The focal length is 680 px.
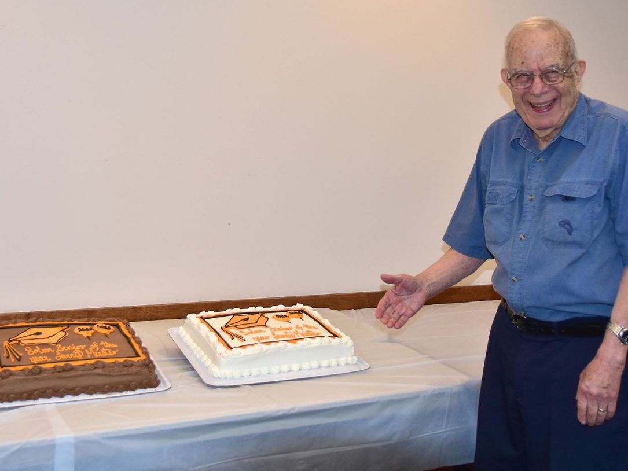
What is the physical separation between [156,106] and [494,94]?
1.41 meters

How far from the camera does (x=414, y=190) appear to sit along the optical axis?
2698 mm

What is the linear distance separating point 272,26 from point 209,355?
1.17 m

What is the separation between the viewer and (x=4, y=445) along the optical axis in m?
1.33

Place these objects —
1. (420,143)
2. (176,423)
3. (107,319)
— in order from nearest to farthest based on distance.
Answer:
(176,423) → (107,319) → (420,143)

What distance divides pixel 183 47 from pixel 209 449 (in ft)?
4.26

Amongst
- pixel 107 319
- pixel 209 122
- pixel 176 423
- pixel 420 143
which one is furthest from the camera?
pixel 420 143

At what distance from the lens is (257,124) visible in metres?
2.35

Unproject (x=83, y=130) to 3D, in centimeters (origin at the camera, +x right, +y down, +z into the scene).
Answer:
(-72, -33, 211)

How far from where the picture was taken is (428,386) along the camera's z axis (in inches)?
69.8

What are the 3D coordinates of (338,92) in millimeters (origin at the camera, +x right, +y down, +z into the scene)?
(89, -523, 2471)

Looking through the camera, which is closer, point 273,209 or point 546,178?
point 546,178

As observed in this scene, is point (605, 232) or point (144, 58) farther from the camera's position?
point (144, 58)

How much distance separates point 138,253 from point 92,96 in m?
0.52

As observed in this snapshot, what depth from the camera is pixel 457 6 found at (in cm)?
265

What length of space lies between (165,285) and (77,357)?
0.73 m

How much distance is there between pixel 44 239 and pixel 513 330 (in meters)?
1.43

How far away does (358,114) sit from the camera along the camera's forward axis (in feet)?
8.28

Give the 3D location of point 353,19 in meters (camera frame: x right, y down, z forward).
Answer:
(0.14, -0.78, 2.46)

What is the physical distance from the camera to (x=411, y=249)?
2.74m

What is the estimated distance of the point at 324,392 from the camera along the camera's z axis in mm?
1668

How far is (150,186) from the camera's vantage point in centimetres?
222

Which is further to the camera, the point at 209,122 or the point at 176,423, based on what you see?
the point at 209,122
